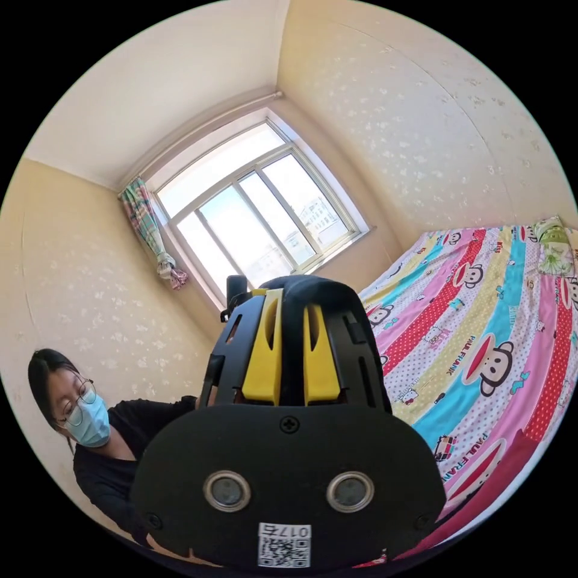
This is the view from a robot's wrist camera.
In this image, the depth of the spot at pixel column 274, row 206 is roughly 7.1 ft.
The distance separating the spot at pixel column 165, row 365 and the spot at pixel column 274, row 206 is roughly 7.5 ft.
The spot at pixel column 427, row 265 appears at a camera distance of 3.8 ft.
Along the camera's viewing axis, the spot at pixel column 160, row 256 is 5.7 ft out.
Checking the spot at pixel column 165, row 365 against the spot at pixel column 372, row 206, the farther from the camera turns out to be the spot at pixel column 372, row 206.
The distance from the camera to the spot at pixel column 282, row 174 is 6.9 ft.
